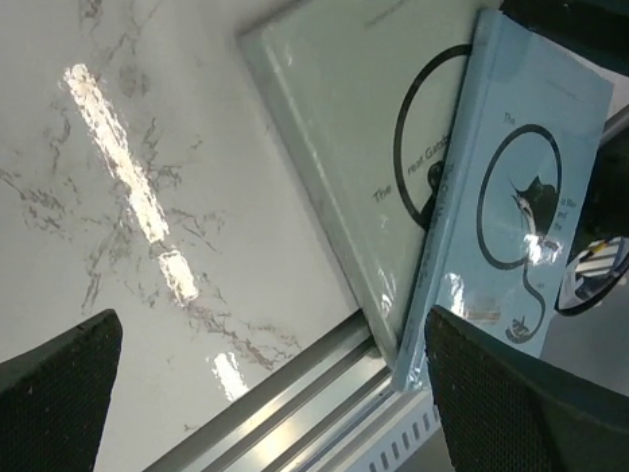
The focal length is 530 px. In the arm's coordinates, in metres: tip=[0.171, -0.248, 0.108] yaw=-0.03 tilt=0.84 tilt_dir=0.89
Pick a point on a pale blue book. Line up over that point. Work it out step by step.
Pale blue book: pixel (532, 109)
Going straight down, the gripper lands at: (141, 250)
Gap right in the picture: about 0.227 m
Gap up in the picture: about 0.061 m
Picture right, in the arm's axes = (cos(yaw), sin(yaw)) = (cos(-0.03), sin(-0.03)) = (1.000, -0.030)
Picture up, in the arm's axes = (-sin(yaw), cos(yaw)) = (0.030, 1.000)
Move = gap right * picture right + gap up * picture up = 0.227 * (1.000, -0.030) + 0.061 * (0.030, 1.000) = (0.229, 0.054) m
Goal = tip + move = (0.171, -0.248) + (0.229, 0.054) = (0.400, -0.194) m
Length of the move = sqrt(0.229^2 + 0.054^2) = 0.235 m
Lined up already (within 0.02 m)? 0.235 >= 0.02, so no
